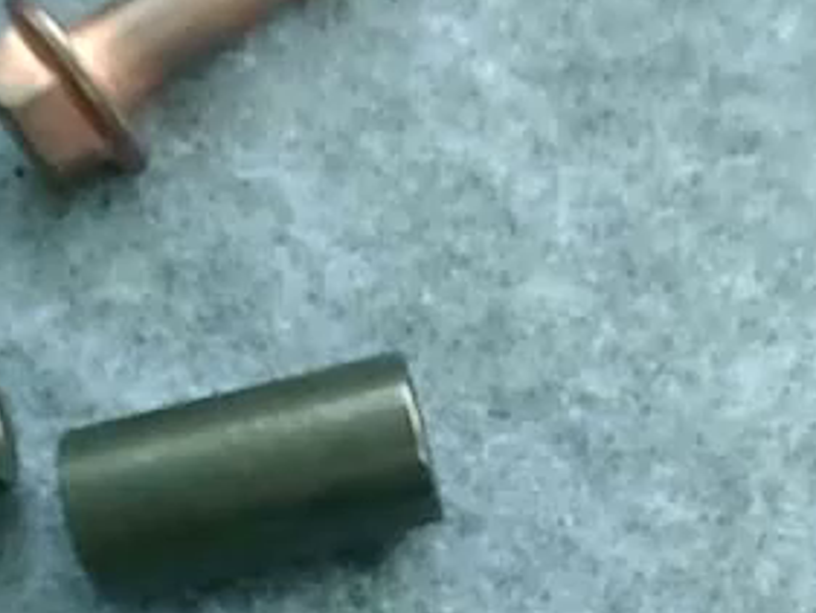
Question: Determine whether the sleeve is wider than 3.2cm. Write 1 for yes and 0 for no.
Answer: 0

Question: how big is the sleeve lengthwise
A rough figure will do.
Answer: About 4cm.

